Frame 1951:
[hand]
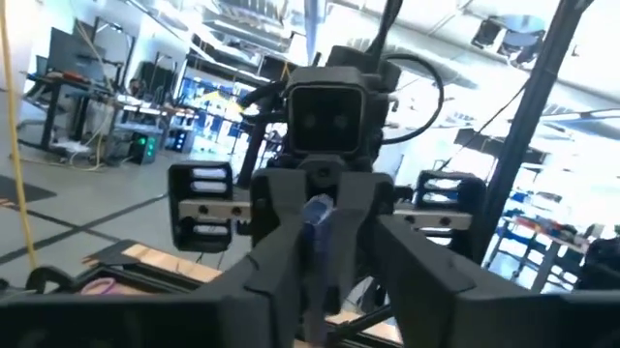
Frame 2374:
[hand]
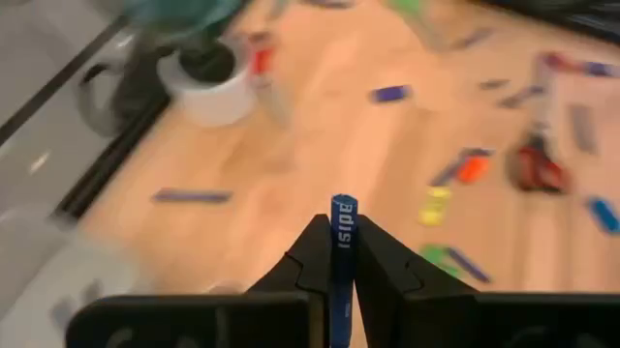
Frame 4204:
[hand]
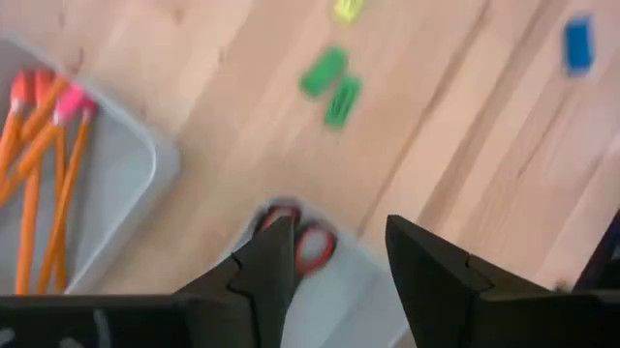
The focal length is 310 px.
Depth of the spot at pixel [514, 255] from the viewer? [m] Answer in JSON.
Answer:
{"result_m": 0.3}
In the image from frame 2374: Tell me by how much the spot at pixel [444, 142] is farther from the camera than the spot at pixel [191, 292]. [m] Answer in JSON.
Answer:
{"result_m": 0.1}
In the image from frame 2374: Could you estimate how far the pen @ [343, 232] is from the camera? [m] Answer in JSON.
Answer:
{"result_m": 0.1}
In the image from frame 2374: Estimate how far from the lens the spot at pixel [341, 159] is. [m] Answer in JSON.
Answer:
{"result_m": 0.4}
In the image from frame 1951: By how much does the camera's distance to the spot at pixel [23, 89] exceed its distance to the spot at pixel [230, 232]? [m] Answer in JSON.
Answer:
{"result_m": 3.3}
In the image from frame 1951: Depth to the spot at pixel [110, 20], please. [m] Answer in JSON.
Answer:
{"result_m": 4.5}
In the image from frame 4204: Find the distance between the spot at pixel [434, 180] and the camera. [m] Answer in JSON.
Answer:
{"result_m": 0.3}
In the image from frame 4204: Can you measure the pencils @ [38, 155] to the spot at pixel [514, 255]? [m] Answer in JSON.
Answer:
{"result_m": 0.4}
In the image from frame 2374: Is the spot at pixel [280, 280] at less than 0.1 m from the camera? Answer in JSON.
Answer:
{"result": true}
